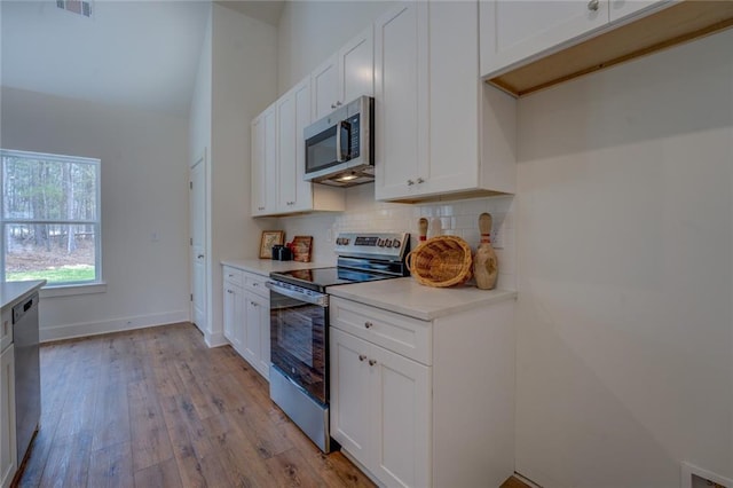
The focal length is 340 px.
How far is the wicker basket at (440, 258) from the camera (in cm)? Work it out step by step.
Edge pixels: (408, 261), (472, 261)
Real span ≈ 35.8 cm
Apparent span = 472 − 408 = 64 px
Depth = focal length × real span / apparent span = 340 × 35.8 / 64 = 190.2 cm
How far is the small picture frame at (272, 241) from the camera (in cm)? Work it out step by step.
Edge pixels: (270, 230), (270, 259)
Real span ≈ 31.9 cm
Apparent span = 259 − 230 = 29 px
Depth = focal length × real span / apparent span = 340 × 31.9 / 29 = 374.0 cm
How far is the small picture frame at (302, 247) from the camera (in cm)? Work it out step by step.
Edge pixels: (302, 235), (302, 262)
Real span ≈ 26.5 cm
Apparent span = 262 − 235 = 27 px
Depth = focal length × real span / apparent span = 340 × 26.5 / 27 = 333.7 cm
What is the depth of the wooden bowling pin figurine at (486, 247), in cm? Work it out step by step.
Edge pixels: (486, 212), (485, 290)
Real span ≈ 38.2 cm
Apparent span = √((486 − 485)² + (290 − 212)²) = 78 px
Depth = focal length × real span / apparent span = 340 × 38.2 / 78 = 166.5 cm
